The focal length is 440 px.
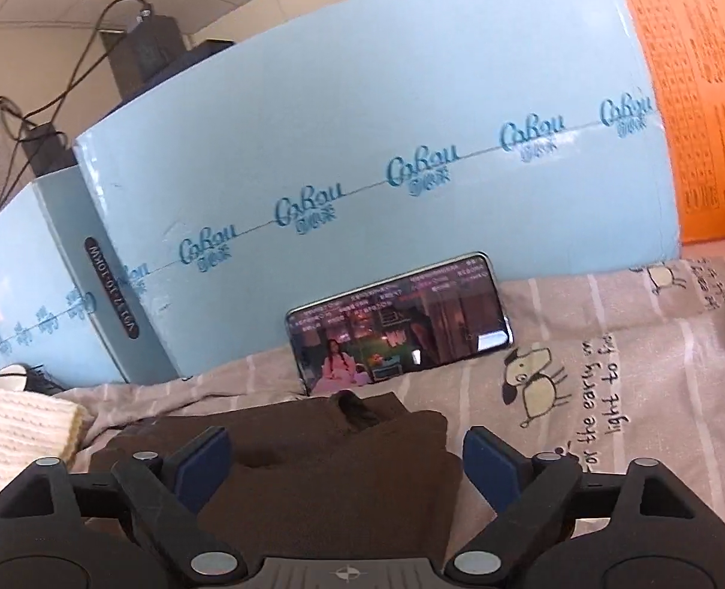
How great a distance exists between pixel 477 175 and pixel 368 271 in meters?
0.109

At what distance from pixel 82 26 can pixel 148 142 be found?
347.8cm

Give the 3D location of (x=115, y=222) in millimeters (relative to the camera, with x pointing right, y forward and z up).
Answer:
(-206, 333, 64)

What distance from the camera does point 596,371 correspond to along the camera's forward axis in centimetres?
21.7

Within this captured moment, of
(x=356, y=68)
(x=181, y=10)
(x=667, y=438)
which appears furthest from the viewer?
(x=181, y=10)

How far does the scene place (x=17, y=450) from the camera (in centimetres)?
33.8

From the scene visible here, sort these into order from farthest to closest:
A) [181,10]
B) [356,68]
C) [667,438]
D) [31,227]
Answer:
[181,10]
[31,227]
[356,68]
[667,438]

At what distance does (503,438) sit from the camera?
0.219 m

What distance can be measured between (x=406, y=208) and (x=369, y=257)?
0.151 feet

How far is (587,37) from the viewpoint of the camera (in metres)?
0.268

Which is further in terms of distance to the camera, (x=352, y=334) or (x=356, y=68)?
(x=352, y=334)

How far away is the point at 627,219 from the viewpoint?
1.026ft

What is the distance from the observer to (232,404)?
0.331 m

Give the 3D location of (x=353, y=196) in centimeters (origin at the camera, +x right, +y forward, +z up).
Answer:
(-0.6, 31.9, 7.1)

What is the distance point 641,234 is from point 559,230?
3.09 inches

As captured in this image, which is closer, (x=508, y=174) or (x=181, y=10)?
(x=508, y=174)

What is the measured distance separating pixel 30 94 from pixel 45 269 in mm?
2693

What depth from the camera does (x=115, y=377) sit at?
1.359 ft

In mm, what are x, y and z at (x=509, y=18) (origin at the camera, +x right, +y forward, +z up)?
(108, 269, 203)

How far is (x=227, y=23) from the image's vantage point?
3594 millimetres

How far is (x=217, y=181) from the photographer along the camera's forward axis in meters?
0.320

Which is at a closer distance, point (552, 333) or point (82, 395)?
point (552, 333)

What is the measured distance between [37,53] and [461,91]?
3192 mm
